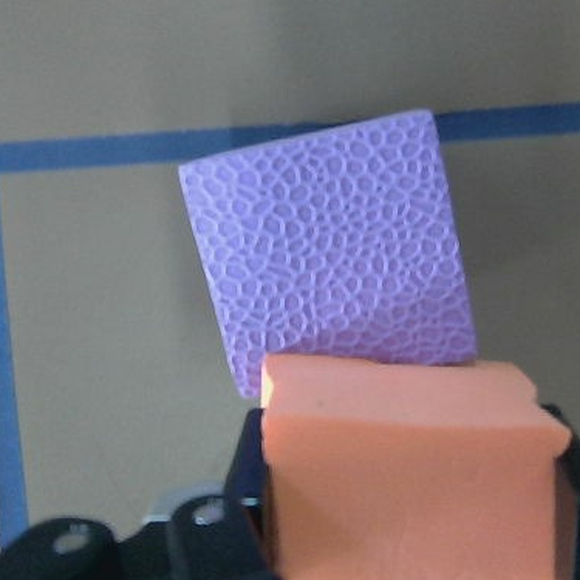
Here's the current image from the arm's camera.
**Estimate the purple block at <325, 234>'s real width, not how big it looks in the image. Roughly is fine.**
6 centimeters

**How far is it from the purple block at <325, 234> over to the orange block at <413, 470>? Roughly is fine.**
6 centimeters

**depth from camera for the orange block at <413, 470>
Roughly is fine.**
13 centimeters

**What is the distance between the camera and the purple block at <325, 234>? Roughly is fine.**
17 centimeters

